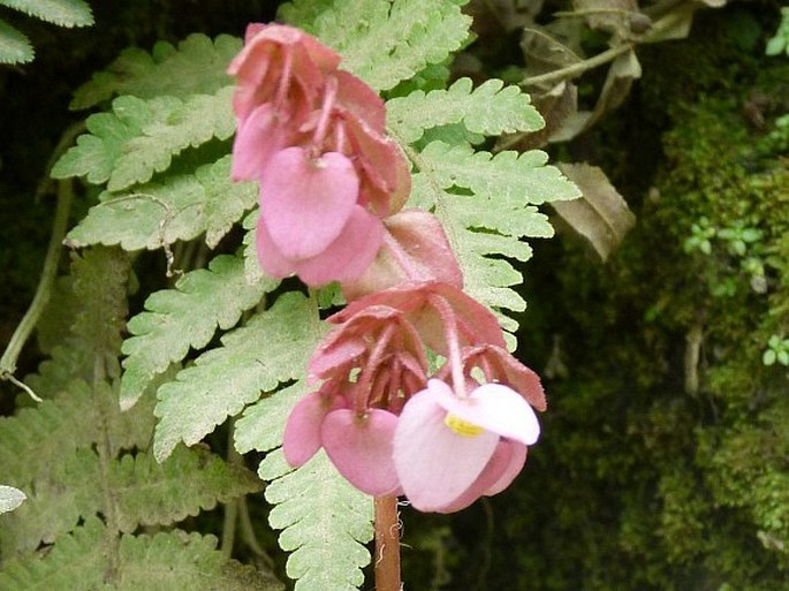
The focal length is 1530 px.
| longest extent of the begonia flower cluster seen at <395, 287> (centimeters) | 6.8 |
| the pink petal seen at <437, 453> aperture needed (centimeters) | 1.3 |
